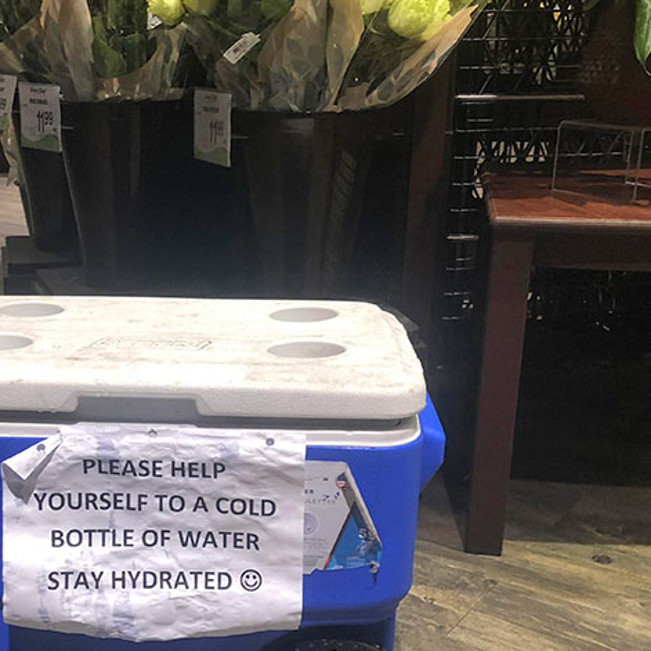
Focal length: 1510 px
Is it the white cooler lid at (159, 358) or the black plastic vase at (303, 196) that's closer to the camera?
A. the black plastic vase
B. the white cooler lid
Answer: B
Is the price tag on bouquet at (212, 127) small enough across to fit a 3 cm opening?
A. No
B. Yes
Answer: A
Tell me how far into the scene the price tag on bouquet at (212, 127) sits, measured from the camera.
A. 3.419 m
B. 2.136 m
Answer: B
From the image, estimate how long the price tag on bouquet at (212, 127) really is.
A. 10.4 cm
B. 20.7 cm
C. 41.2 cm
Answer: A
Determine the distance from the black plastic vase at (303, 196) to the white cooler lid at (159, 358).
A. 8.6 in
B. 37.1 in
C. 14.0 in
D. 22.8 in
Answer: D
